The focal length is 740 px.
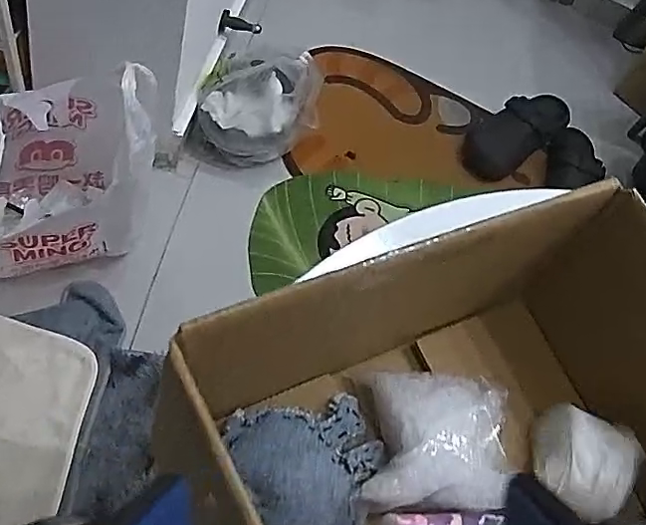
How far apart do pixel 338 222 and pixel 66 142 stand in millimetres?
494

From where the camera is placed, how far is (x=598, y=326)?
0.32m

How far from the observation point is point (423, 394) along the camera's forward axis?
0.29 meters

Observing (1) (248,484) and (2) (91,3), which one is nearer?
(1) (248,484)

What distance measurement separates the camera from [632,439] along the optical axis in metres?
0.29

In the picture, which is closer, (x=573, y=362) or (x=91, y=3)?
(x=573, y=362)

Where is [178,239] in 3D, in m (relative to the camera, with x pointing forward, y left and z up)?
(1.161, 0.229, 0.038)

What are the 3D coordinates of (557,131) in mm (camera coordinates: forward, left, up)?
(1439, -474, 272)

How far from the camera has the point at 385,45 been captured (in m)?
1.53

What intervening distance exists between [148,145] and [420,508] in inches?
29.50

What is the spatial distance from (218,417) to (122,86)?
650mm

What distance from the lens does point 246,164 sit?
1264mm

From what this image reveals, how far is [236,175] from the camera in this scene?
1.25 m

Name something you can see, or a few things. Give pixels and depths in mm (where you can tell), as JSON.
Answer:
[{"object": "open cardboard box", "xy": [459, 284]}, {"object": "clear plastic bag", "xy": [438, 433]}, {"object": "white paper wad", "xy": [587, 458], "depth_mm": 285}]

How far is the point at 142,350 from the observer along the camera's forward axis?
105.5cm

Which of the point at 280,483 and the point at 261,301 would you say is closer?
the point at 261,301

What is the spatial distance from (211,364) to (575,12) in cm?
184.2

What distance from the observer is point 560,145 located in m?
1.42
